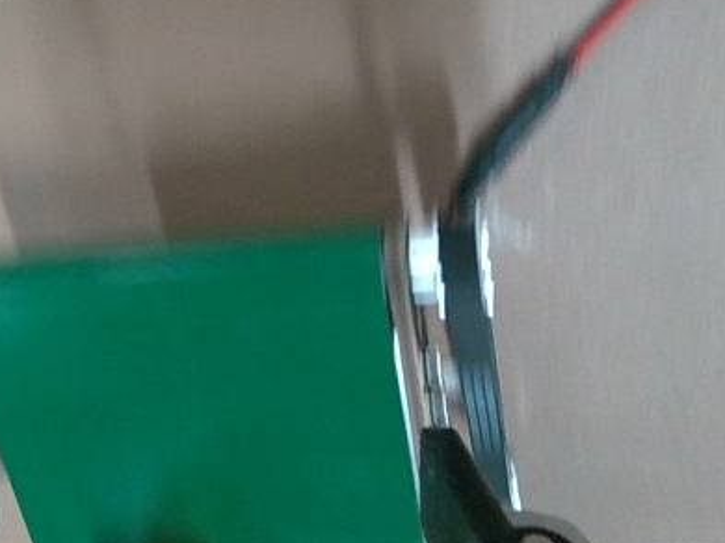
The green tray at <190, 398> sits 65 millimeters from the gripper's fingertips.
